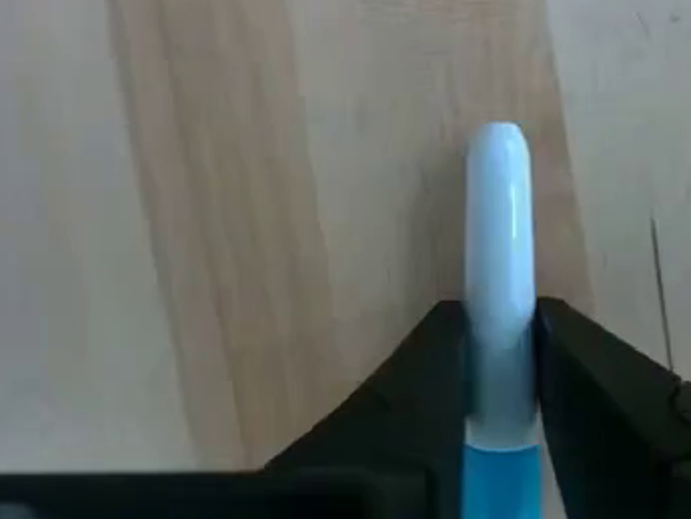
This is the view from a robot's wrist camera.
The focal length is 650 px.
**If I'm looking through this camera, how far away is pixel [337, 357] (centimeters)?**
The photo places pixel [337, 357] at a depth of 10.4 centimetres.

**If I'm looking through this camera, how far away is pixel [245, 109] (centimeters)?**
The photo places pixel [245, 109] at a depth of 10.4 centimetres.

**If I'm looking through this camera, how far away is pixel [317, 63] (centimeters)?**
The photo places pixel [317, 63] at a depth of 10.0 centimetres.

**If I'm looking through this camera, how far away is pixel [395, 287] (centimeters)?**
The photo places pixel [395, 287] at a depth of 10.0 centimetres.

